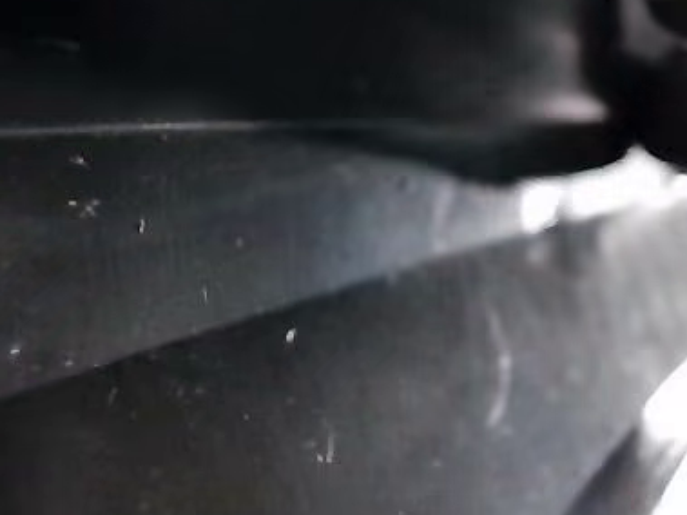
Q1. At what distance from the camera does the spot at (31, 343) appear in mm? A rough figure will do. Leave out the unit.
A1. 71

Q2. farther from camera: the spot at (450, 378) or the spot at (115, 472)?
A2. spot at (450, 378)

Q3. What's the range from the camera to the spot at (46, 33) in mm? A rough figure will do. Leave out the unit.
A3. 81

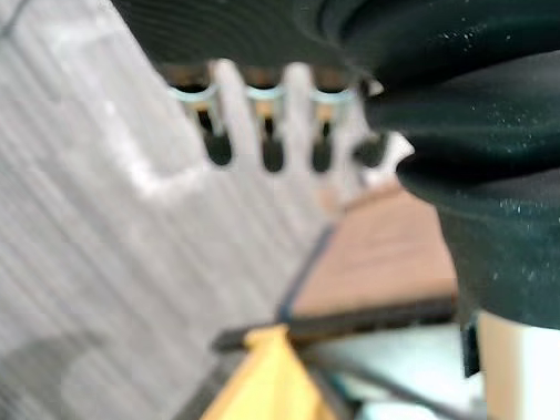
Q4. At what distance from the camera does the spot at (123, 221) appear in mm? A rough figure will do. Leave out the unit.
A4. 684

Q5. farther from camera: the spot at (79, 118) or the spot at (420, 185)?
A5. spot at (79, 118)

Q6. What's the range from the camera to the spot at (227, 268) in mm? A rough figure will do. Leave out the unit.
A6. 842

